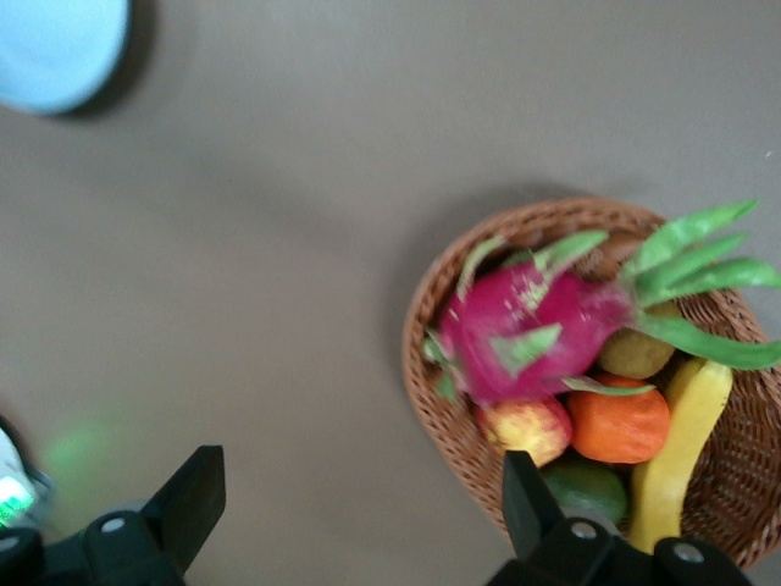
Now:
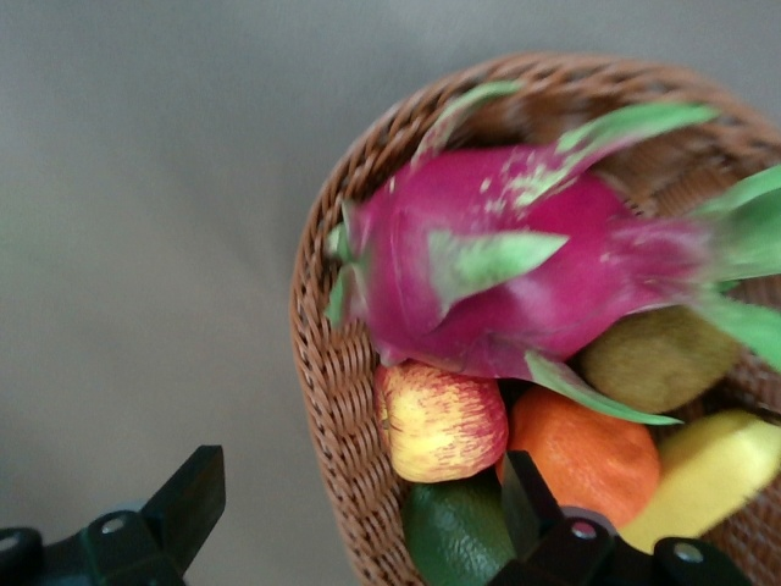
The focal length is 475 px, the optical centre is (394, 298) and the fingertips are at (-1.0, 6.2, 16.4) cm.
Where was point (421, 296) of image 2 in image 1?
[498, 373]
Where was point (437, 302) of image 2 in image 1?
[508, 374]
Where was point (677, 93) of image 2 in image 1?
[585, 211]
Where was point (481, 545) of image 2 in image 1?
[581, 493]
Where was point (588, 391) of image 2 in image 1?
[602, 387]
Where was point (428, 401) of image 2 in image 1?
[517, 420]
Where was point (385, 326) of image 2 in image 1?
[481, 392]
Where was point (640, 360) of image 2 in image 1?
[629, 350]
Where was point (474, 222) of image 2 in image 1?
[511, 327]
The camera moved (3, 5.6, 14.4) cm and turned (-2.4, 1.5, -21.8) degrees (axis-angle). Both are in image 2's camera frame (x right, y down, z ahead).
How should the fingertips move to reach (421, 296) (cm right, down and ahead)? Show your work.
Match in image 1: (498, 373)
Lens distortion: small
Corrected for the turn = (498, 373) rotated by (2.4, -1.5, 21.8) degrees = (454, 383)
Parallax in y = 383 - 296 = 87 px
Pixels from centre = 383 - 298 = 85 px
Depth = (focal length × move down - pixels from centre × move ahead) / parallax = (475 × 5.6 - 85 × 14.4) / 87 = (2660 - 1224) / 87 = 1436 / 87 = 16.5 cm
Right of the camera = (x - centre x) × depth / focal length = (421 - 394) × 16.5 / 475 = 0.9 cm
Down from the camera = (y - centre y) × depth / focal length = (296 - 298) × 16.5 / 475 = -0.1 cm
Offset = (right, down, depth) - fingertips = (0.9, -0.1, 16.5) - (-1.0, 6.2, 16.4) = (1.9, -6.3, 0.1) cm
Between the fingers? no
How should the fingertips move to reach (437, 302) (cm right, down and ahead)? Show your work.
Match in image 1: (508, 374)
Lens distortion: small
Corrected for the turn = (508, 374) rotated by (2.4, -1.5, 21.8) degrees = (462, 388)
Parallax in y = 388 - 302 = 86 px
Pixels from centre = 388 - 298 = 90 px
Depth = (focal length × move down - pixels from centre × move ahead) / parallax = (475 × 5.6 - 90 × 14.4) / 86 = (2660 - 1296) / 86 = 1364 / 86 = 15.9 cm
Right of the camera = (x - centre x) × depth / focal length = (437 - 394) × 15.9 / 475 = 1.4 cm
Down from the camera = (y - centre y) × depth / focal length = (302 - 298) × 15.9 / 475 = 0.1 cm
Offset = (right, down, depth) - fingertips = (1.4, 0.1, 15.9) - (-1.0, 6.2, 16.4) = (2.4, -6.1, -0.5) cm
Between the fingers? no
